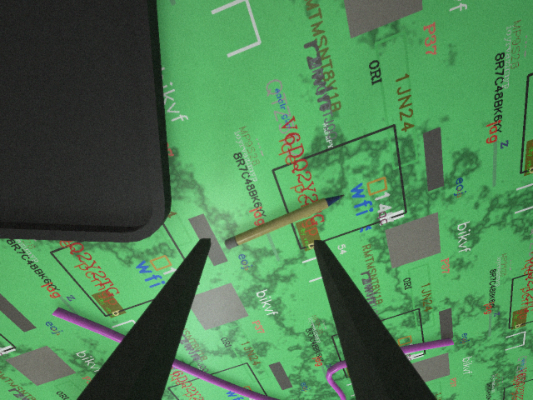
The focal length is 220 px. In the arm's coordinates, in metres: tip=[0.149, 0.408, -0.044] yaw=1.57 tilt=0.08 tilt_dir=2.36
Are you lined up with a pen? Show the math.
Pen: pixel (281, 222)
Spot straight below the gripper: (261, 226)
Error right in the picture ≈ 0.013 m
Error up in the picture ≈ 0.004 m
Picture right, in the arm's axes = (cos(yaw), sin(yaw)) = (cos(1.57), sin(1.57)) = (0.001, 1.000)
Picture up, in the arm's axes = (-sin(yaw), cos(yaw)) = (-1.000, 0.001)
Move = error right · picture right + error up · picture up = 0.013 · (0.001, 1.000) + 0.004 · (-1.000, 0.001) = (-0.004, 0.013) m
New position = tip + move = (0.149, 0.408) + (-0.004, 0.013) = (0.145, 0.421) m
Distance to move = √((-0.004)² + 0.013²) = 0.014 m
Lined up (within 0.02 m)? 0.014 < 0.02, so yes
